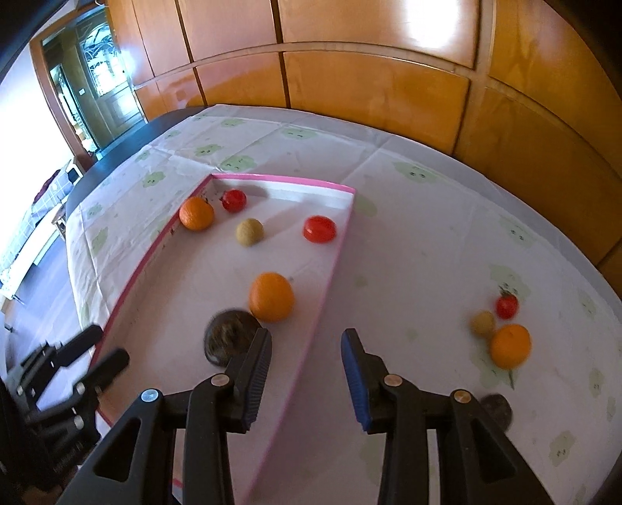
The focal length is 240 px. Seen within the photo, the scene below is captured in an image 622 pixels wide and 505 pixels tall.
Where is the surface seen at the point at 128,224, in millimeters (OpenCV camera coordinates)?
(-275, -72, 289)

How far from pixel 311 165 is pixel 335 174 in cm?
3.8

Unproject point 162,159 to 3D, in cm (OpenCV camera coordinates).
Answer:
(-29.8, -23.1, 39.0)

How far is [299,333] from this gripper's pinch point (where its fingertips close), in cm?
5.5

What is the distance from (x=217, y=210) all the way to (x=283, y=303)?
0.163 meters

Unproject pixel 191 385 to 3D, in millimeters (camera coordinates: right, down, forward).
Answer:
(-94, 94, 164)

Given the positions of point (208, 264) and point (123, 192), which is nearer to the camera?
point (208, 264)

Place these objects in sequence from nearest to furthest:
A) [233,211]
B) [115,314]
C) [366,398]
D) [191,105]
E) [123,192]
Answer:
[366,398] < [115,314] < [233,211] < [123,192] < [191,105]

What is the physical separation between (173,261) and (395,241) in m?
0.234

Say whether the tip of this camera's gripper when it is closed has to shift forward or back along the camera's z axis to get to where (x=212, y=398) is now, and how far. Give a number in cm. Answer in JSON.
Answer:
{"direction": "back", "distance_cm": 6.5}

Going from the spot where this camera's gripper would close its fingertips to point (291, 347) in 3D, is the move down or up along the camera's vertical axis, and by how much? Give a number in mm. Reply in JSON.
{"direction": "down", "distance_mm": 22}

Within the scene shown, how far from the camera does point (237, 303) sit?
0.201 m

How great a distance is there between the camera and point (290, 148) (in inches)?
12.99

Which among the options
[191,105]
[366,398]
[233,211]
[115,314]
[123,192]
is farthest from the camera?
[191,105]

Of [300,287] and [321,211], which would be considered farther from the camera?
[321,211]

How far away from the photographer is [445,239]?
0.734ft

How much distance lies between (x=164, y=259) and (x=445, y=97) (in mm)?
452

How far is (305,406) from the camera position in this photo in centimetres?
15.6

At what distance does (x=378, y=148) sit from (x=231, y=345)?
331 millimetres

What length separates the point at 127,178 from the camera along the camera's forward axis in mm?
384

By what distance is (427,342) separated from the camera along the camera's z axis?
0.173m

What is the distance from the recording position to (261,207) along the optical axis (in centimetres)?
26.1

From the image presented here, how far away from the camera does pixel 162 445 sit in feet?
0.153

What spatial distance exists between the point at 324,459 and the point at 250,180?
28.3cm

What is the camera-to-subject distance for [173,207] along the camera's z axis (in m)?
0.290

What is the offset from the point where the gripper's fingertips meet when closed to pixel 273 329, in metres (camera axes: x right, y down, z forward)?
(-0.027, 0.010, 0.056)

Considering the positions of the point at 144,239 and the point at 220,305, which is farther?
the point at 144,239
